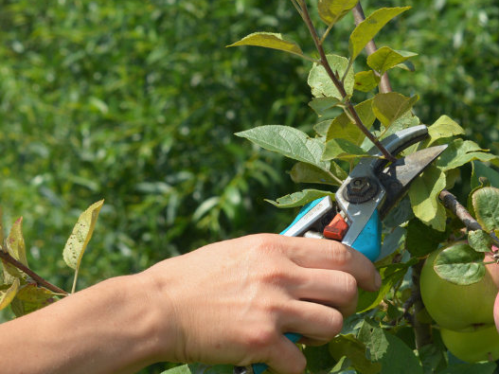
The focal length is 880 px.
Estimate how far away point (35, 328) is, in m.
0.50
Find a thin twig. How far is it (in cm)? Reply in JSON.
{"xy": [339, 81], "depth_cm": 56.6}
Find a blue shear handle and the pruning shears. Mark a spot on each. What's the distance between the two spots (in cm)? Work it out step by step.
Blue shear handle: at (360, 245), depth ≈ 59.4 cm
Pruning shears: at (364, 201), depth ≈ 59.7 cm
Difference across the image ≈ 3.0 cm
Depth difference = 59.7 - 59.4 = 0.3 cm
Straight-line distance = √(difference across the image² + depth difference²) = √(3.0² + 0.3²) = 3.0 cm
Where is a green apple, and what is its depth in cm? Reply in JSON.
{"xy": [462, 296], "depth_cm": 59.6}
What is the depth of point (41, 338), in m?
0.50
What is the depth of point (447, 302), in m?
0.60
